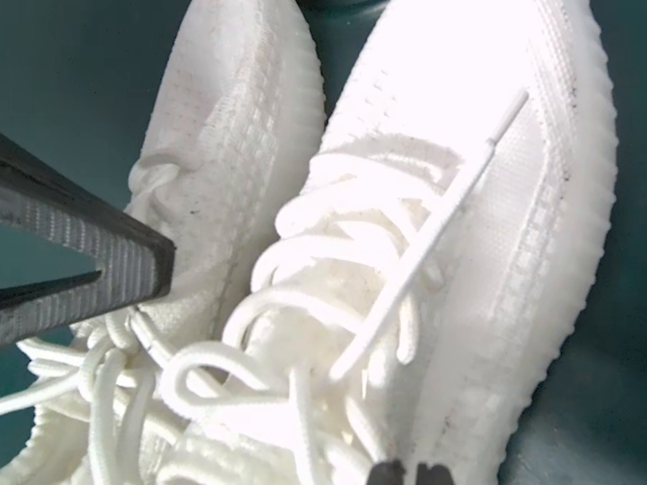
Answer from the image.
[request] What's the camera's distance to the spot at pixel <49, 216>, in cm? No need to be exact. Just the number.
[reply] 14
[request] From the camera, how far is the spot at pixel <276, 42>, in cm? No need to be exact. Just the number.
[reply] 20
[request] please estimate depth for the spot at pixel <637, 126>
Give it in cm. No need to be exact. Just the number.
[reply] 15
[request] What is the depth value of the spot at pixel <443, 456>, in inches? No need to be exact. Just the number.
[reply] 5
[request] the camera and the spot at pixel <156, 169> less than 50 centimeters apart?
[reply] Yep
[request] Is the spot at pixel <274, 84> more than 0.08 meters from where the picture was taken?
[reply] Yep
